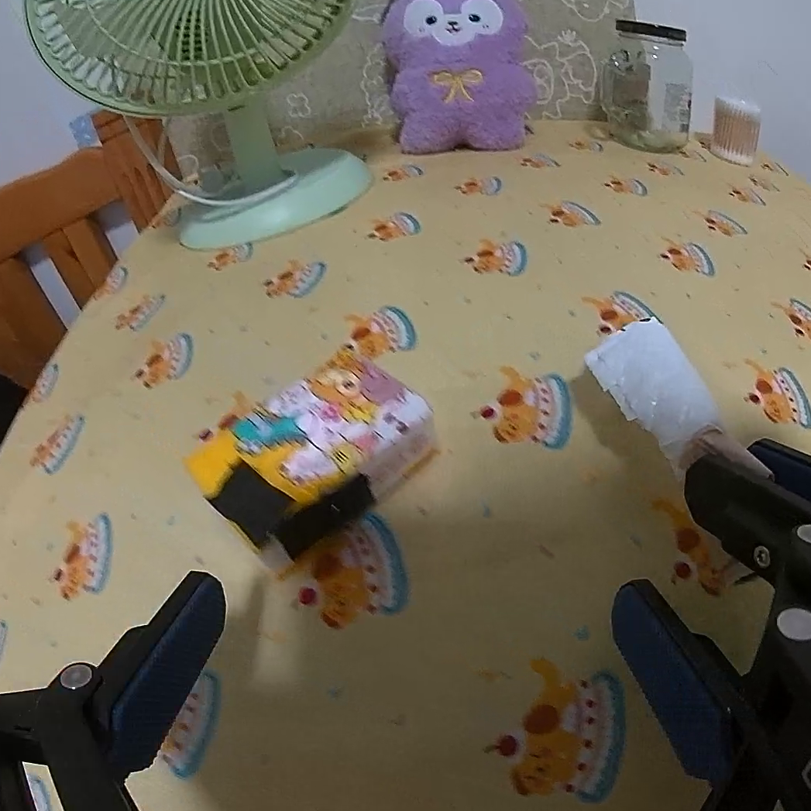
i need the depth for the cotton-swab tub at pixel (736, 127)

Maybe 335 millimetres.

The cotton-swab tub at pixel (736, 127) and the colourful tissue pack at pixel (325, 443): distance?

Around 530 millimetres, point to point.

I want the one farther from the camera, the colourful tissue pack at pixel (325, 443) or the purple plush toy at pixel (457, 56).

It would be the purple plush toy.

